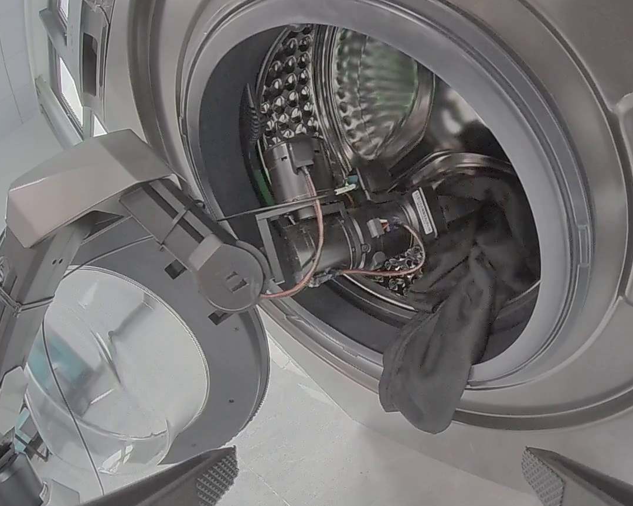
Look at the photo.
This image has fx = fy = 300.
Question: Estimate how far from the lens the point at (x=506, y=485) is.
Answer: roughly 0.320m

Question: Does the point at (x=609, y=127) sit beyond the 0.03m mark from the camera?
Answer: yep

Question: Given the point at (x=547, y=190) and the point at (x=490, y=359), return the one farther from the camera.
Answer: the point at (x=490, y=359)

